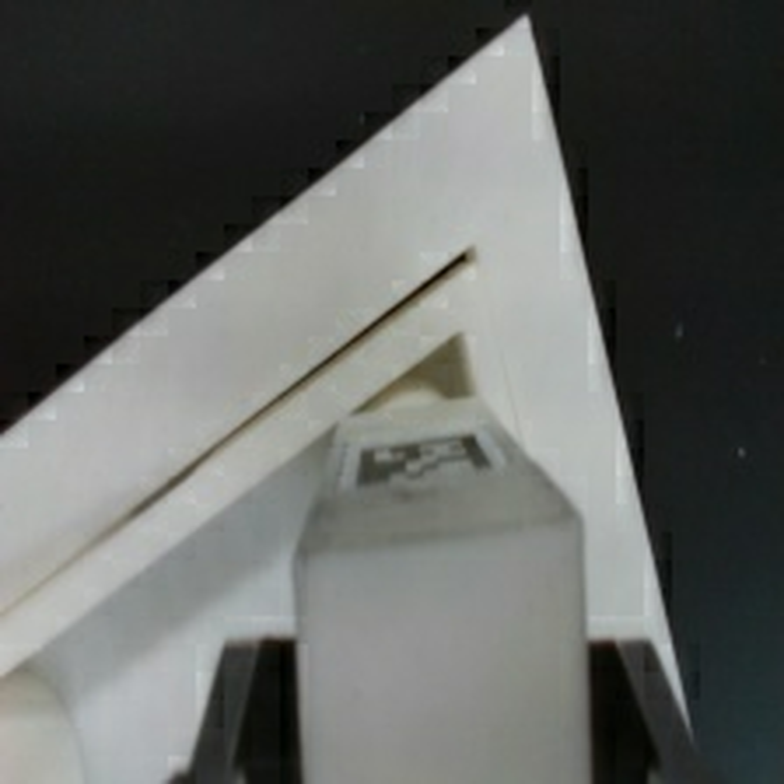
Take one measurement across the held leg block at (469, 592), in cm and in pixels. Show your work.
Actual size ≈ 3.1 cm
Edges: (295, 599), (582, 589)
Size in pixels = √((582 − 295)² + (599 − 589)²) = 287 px
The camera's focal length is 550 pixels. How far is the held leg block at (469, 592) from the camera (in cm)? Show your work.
Depth = focal length × actual size / size in pixels = 550 × 3.1 / 287 = 5.9 cm
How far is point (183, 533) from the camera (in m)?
0.122
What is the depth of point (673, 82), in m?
0.144
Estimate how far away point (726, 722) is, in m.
0.155
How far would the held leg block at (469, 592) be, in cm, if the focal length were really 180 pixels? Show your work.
Depth = focal length × actual size / size in pixels = 180 × 3.1 / 287 = 1.9 cm
